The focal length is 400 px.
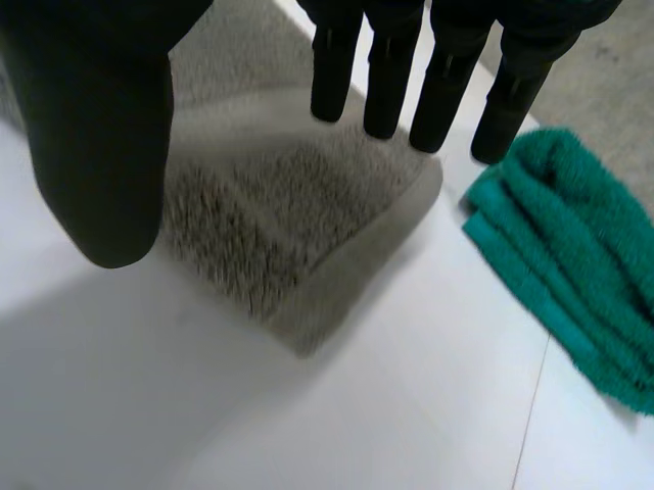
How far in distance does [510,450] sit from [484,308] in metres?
0.073

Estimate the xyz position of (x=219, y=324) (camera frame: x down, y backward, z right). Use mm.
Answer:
(28, -135, -35)

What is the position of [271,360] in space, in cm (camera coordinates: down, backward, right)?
(4.1, -13.8, -1.8)

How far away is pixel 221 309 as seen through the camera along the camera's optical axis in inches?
5.44

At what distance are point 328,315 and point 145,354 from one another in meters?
0.069

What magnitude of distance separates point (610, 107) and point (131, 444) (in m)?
0.640

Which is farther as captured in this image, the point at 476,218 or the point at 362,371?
the point at 476,218

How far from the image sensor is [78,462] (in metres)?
0.098

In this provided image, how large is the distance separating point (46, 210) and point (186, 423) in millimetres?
78

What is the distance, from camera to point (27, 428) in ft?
0.317

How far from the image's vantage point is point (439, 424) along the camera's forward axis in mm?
162

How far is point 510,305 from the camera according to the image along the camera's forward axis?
0.237 m

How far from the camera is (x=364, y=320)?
171 millimetres

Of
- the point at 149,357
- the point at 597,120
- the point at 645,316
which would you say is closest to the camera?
the point at 149,357

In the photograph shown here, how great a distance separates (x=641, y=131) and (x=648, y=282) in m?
0.420

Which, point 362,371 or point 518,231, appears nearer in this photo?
point 362,371

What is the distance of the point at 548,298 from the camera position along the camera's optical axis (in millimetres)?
236

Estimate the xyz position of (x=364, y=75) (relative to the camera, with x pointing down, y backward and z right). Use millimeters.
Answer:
(-129, -309, 31)

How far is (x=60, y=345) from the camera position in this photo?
108 mm

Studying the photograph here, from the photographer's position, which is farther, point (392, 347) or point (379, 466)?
point (392, 347)

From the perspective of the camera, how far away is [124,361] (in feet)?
0.375

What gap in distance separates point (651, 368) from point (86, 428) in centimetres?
26.3

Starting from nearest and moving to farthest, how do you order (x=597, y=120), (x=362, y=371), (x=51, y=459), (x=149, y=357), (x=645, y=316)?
(x=51, y=459) → (x=149, y=357) → (x=362, y=371) → (x=645, y=316) → (x=597, y=120)
